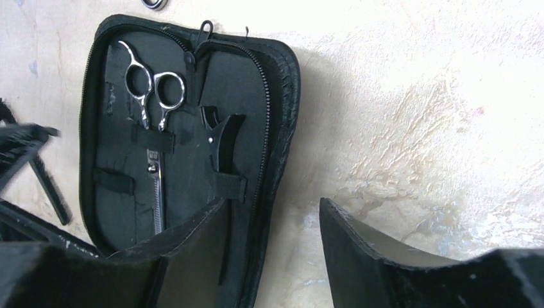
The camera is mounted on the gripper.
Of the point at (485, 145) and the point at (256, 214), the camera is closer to the point at (485, 145).
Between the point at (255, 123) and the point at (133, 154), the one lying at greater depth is the point at (133, 154).
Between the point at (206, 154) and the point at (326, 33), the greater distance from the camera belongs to the point at (206, 154).
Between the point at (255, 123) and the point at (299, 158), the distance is 3.5 centimetres.
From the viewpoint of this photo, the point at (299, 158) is 17.7 centimetres away.
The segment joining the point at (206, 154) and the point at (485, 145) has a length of 16.4 centimetres.
